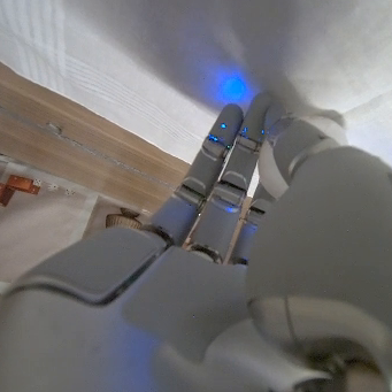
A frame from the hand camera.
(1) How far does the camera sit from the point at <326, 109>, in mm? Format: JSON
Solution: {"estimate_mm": 142}
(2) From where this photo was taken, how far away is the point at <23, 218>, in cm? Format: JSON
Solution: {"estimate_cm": 56.4}
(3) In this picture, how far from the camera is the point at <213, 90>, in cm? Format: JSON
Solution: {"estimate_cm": 16.9}
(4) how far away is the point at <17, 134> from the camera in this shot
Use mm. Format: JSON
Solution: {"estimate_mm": 409}
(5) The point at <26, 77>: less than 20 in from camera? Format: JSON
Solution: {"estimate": true}
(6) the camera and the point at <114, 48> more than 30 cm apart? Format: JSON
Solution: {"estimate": false}
